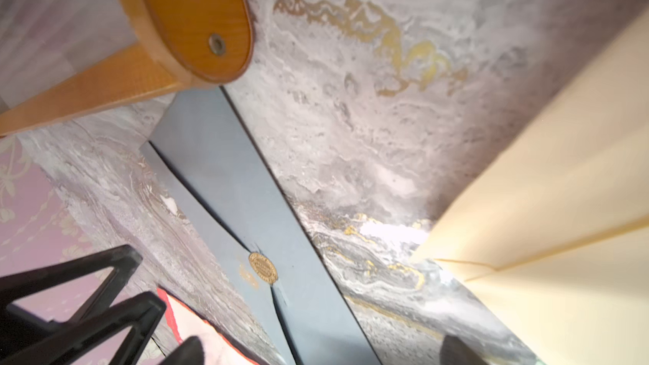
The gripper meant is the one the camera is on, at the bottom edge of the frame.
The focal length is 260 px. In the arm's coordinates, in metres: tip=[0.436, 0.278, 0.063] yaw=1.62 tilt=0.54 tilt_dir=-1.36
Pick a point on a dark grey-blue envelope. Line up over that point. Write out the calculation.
Dark grey-blue envelope: pixel (229, 203)
Going straight down, the gripper lands at: (370, 265)
Gap right in the image ≈ -0.099 m
Gap up in the image ≈ 0.005 m
Image right, in the arm's axes = (cos(yaw), sin(yaw)) = (cos(1.62), sin(1.62)) = (-0.049, 0.999)
Image up, in the arm's axes = (-sin(yaw), cos(yaw)) = (-0.999, -0.049)
Move = gap right × image right + gap up × image up = -0.099 × (-0.049, 0.999) + 0.005 × (-0.999, -0.049) = (0.000, -0.099) m
Target = tip + move = (0.436, 0.278) + (0.000, -0.099) = (0.436, 0.179) m
Distance to move = √(0.000² + (-0.099)²) = 0.099 m
Already lined up (within 0.02 m)? 0.099 ≥ 0.02, so no
